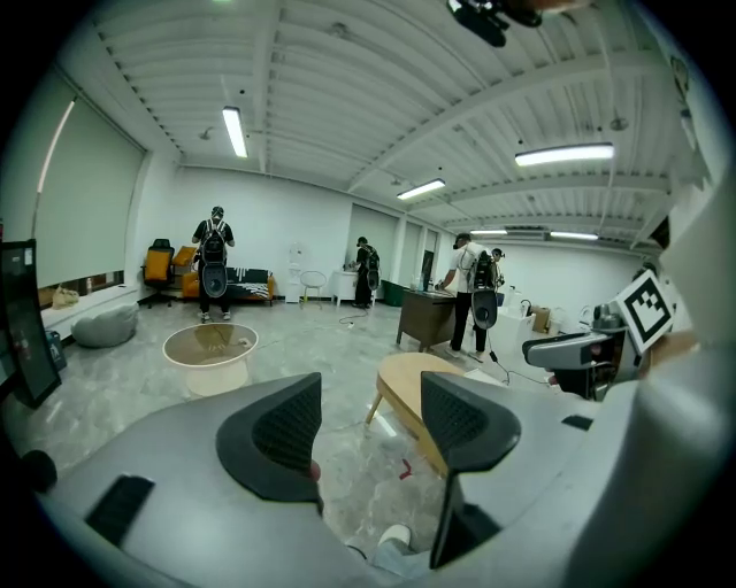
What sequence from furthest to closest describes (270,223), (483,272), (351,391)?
1. (270,223)
2. (483,272)
3. (351,391)

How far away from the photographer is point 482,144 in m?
1.669

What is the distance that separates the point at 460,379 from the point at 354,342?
219.7cm

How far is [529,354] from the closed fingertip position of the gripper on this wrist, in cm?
23.8

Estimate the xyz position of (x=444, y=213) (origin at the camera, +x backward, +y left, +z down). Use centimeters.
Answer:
(-437.5, -197.6, -216.3)

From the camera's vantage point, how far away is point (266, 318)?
7.875 feet

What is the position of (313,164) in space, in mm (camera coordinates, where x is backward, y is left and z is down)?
(-2857, 1169, -2476)

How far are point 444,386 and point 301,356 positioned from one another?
72.49 inches

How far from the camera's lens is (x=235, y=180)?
260.1 cm

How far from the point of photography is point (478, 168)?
2.221 metres

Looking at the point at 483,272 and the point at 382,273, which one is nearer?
the point at 483,272

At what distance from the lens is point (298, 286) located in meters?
3.526

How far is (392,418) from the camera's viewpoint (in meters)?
1.027

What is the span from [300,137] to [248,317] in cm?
289.9

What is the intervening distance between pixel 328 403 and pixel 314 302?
295.4 cm

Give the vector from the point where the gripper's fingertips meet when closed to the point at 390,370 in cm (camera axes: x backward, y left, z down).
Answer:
(-79.7, -8.8, 38.9)

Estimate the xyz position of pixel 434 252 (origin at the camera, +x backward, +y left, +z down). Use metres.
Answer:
(-5.434, -1.998, -1.273)

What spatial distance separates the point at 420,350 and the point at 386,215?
153.92 inches

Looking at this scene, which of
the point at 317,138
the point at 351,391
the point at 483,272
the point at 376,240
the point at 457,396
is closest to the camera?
the point at 457,396

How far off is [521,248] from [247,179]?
7076 mm

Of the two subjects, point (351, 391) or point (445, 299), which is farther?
point (445, 299)

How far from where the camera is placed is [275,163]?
2752 millimetres

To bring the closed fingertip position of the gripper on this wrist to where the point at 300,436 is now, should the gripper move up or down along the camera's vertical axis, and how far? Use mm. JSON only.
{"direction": "down", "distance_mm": 19}

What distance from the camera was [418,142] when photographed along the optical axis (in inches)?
70.27

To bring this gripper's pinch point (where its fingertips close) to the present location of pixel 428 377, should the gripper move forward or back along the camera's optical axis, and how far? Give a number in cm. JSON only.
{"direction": "back", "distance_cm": 2.4}

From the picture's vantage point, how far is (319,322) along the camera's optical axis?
8.750 feet

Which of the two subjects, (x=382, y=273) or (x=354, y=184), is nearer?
(x=354, y=184)
